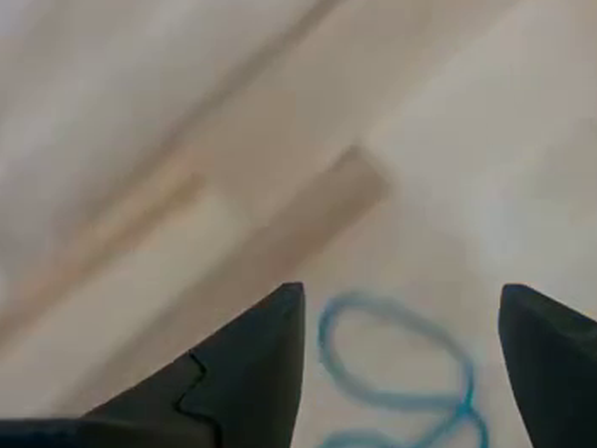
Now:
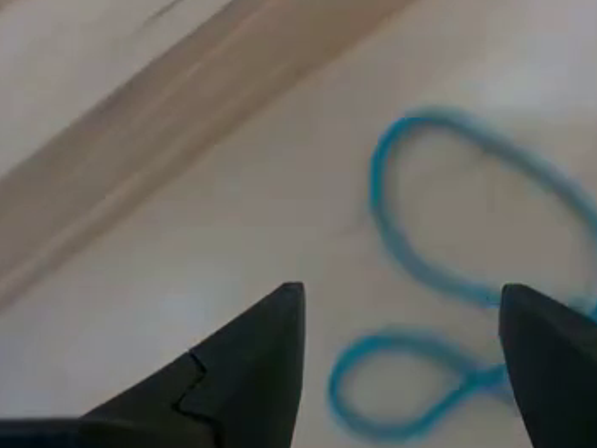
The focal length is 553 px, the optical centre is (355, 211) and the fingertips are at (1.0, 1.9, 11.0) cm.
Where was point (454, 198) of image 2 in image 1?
[371, 346]
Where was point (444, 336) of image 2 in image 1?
[377, 432]
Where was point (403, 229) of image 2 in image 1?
[343, 368]
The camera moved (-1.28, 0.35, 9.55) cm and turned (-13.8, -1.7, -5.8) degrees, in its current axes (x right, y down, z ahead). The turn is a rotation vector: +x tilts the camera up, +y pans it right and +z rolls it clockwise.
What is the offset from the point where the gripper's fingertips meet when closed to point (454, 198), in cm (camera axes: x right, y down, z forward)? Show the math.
Same point in image 1: (371, 346)
Lens distortion: small
Corrected for the turn = (371, 346) rotated by (13.8, 1.7, 5.8) degrees = (380, 212)
Shift in x = 380 − 454 = -74 px
Pixels from centre = 380 − 355 = 25 px
Depth = (focal length × move right − pixels from centre × move ahead) / shift = (553 × (-1.28) − 25 × 9.55) / (-74) = (-707.84 − 238.75) / (-74) = -946.59 / (-74) = 12.8 cm
Right of the camera = (x − centre x) × depth / focal length = (454 − 355) × 12.8 / 553 = 2.3 cm
Down from the camera = (y − centre y) × depth / focal length = (198 − 211) × 12.8 / 553 = -0.3 cm
From the fingertips = (right, down, depth) − fingertips = (2.3, -0.3, 12.8) − (1.0, 1.9, 11.0) = (1.3, -2.2, 1.8) cm
Between the fingers? no
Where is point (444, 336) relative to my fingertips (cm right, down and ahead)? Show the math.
Same point in image 1: (377, 432)
Lens distortion: small
Corrected for the turn = (377, 432) rotated by (13.8, 1.7, 5.8) degrees = (377, 291)
Shift in x = 377 − 444 = -67 px
Pixels from centre = 377 − 355 = 22 px
Depth = (focal length × move right − pixels from centre × move ahead) / shift = (553 × (-1.28) − 22 × 9.55) / (-67) = (-707.84 − 210.1) / (-67) = -917.94 / (-67) = 13.7 cm
Right of the camera = (x − centre x) × depth / focal length = (444 − 355) × 13.7 / 553 = 2.2 cm
Down from the camera = (y − centre y) × depth / focal length = (336 − 211) × 13.7 / 553 = 3.1 cm
From the fingertips = (right, down, depth) − fingertips = (2.2, 3.1, 13.7) − (1.0, 1.9, 11.0) = (1.2, 1.2, 2.7) cm
Between the fingers? no
